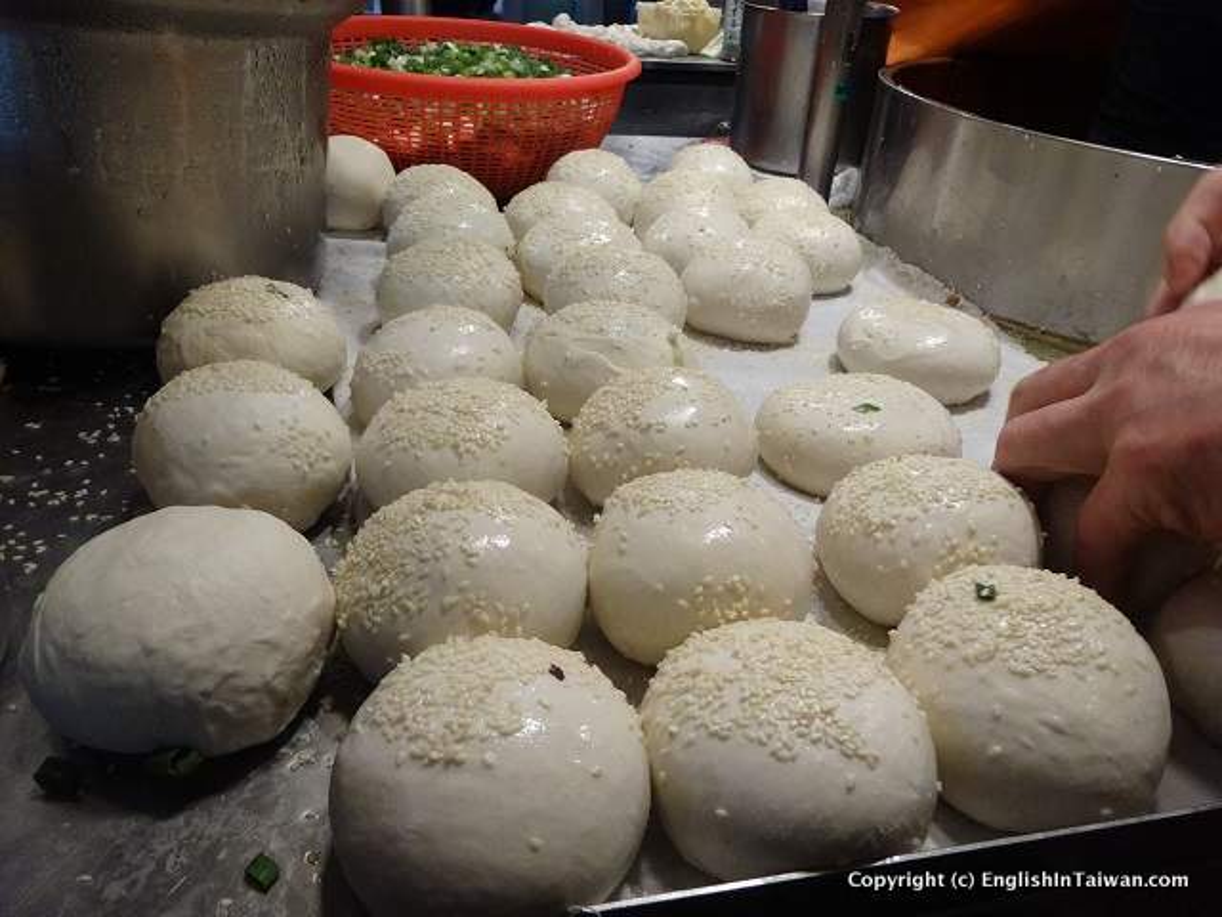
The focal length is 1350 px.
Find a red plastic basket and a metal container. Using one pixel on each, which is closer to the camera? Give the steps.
Red plastic basket: pixel (478, 107), depth ≈ 108.3 cm
Metal container: pixel (1014, 203), depth ≈ 96.4 cm
Compare the depths: 96.4 < 108.3
Answer: metal container
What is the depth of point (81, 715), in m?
0.602
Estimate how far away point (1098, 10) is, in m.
1.189
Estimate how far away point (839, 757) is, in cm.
58.9
